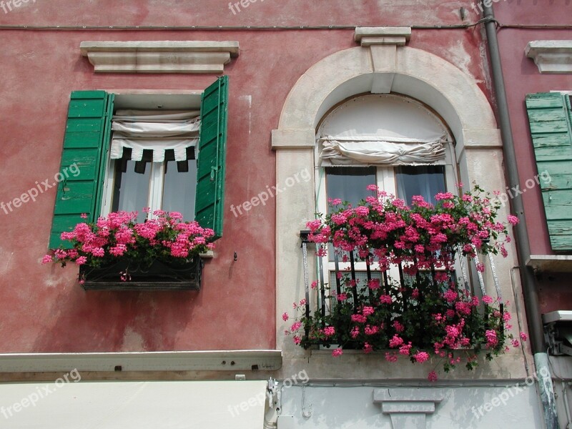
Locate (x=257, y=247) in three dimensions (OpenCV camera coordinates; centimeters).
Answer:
(-28, 32, 660)

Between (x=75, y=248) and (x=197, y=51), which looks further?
(x=197, y=51)

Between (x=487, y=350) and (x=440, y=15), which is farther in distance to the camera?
(x=440, y=15)

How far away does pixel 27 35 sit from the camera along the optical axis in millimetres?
7785

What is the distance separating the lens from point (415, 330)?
5.85m

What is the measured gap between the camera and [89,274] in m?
6.14

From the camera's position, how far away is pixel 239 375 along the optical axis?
584cm

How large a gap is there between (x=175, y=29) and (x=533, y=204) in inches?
170

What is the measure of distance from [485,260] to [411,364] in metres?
1.30

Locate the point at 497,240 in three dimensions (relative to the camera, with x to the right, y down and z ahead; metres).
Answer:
(2.01, 0.25, 6.53)

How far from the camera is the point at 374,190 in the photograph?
6449mm

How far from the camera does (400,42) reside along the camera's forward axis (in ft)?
25.2

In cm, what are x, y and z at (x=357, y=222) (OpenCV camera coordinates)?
(62, 7, 596)

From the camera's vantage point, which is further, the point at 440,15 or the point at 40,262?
the point at 440,15

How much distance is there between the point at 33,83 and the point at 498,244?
5.16 meters

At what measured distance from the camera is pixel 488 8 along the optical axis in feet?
25.5

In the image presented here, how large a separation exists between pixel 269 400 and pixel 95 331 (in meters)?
1.78

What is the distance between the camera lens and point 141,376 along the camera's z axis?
605 cm

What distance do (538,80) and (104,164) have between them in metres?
4.70

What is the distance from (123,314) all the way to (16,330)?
3.21 feet

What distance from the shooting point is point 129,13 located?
7.91 metres
